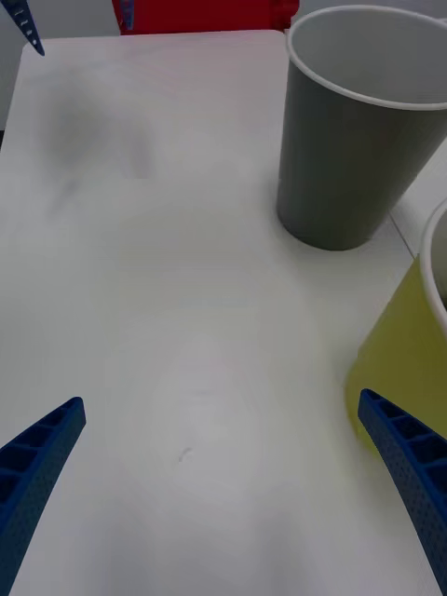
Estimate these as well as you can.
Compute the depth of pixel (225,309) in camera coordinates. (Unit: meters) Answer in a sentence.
The camera is 0.463 meters from pixel (225,309).
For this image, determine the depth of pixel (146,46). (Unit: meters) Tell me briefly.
About 0.805 meters.
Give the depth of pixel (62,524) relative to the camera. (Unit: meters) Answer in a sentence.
The depth is 0.331 meters.
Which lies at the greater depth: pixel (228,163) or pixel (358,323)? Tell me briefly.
Probably pixel (228,163).
